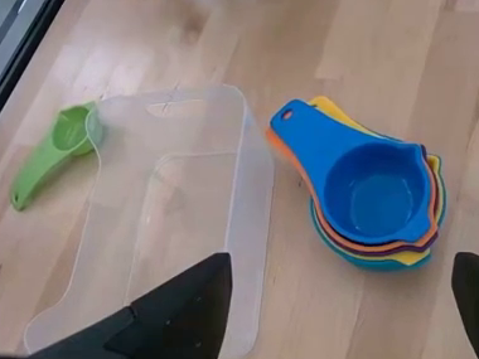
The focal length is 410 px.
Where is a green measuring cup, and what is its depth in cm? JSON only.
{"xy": [67, 144], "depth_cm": 40.9}
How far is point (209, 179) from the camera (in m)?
0.365
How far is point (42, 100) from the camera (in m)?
0.471
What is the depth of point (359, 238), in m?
0.245
